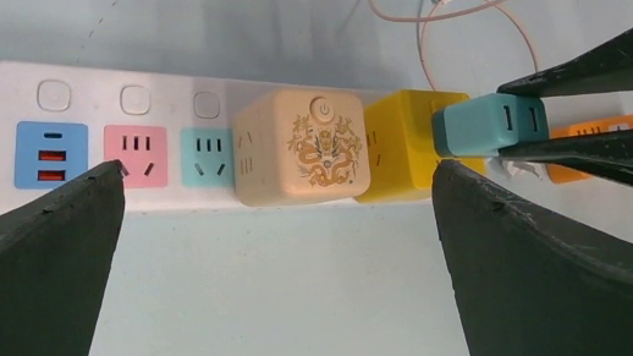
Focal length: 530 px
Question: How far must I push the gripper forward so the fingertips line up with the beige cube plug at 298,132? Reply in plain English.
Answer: The axial distance from the jaws to the beige cube plug at 298,132 is 7.9 cm.

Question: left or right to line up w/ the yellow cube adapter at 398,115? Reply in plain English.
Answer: The side of the gripper that the yellow cube adapter at 398,115 is on is the right.

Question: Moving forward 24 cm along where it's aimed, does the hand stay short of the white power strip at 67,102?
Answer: no

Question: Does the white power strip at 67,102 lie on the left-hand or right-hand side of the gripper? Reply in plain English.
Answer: For alignment with the white power strip at 67,102, the direction of travel is left.

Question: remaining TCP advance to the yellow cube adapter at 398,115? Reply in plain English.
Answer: The along-axis distance from the fingertips to the yellow cube adapter at 398,115 works out to 11.1 cm.

